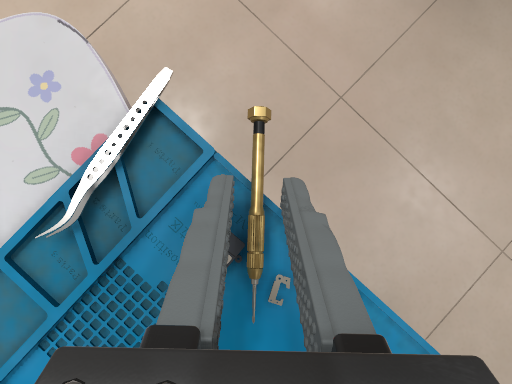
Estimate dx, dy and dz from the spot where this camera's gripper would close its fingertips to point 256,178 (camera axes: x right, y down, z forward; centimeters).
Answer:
(-0.1, -0.7, 1.4)

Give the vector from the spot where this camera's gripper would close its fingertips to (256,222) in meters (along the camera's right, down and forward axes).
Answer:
(-0.001, 0.018, 0.011)

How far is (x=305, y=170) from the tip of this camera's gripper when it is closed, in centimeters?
69.7

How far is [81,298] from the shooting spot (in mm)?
182

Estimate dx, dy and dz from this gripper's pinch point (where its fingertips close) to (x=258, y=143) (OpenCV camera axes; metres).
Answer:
(0.001, -0.027, 0.015)

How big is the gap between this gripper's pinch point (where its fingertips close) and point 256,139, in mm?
33

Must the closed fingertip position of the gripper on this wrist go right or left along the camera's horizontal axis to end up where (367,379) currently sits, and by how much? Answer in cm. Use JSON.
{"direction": "right", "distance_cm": 1.9}

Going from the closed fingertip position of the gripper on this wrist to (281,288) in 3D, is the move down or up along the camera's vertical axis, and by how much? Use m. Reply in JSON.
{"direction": "down", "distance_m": 0.057}

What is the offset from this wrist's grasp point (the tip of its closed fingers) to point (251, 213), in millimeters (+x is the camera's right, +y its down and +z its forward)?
(-3, 13, 12)

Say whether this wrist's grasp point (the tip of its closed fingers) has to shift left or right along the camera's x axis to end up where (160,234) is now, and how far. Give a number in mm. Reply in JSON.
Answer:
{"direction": "left", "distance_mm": 57}

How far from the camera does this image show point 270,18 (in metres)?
0.877

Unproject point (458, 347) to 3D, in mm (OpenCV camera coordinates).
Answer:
(530, 407, 831)

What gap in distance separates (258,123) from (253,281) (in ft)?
0.297

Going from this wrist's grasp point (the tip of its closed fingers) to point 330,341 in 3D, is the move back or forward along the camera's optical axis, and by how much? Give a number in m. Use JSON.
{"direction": "back", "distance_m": 0.093}

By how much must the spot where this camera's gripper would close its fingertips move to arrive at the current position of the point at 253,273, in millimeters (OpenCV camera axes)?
(-2, 46, 9)

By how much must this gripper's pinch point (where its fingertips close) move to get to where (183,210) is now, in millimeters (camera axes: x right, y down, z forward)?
(-44, 12, 19)

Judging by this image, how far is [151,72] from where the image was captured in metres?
0.854

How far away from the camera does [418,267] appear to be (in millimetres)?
842
